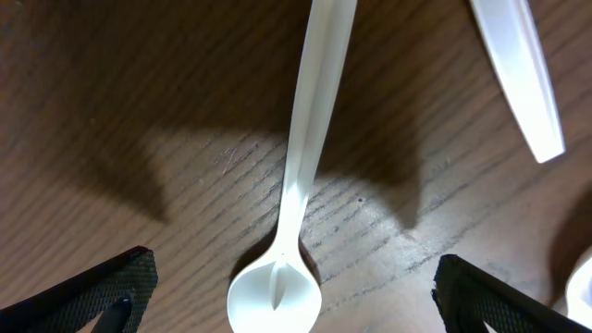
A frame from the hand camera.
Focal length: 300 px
Between the spoon seen at [274, 292] and the white plastic handle seen at [504, 17], which lies closer to the gripper fingers? Answer in a sentence.

Considering the spoon seen at [274, 292] and the white plastic handle seen at [504, 17], the one nearest the gripper tips turns out to be the spoon.

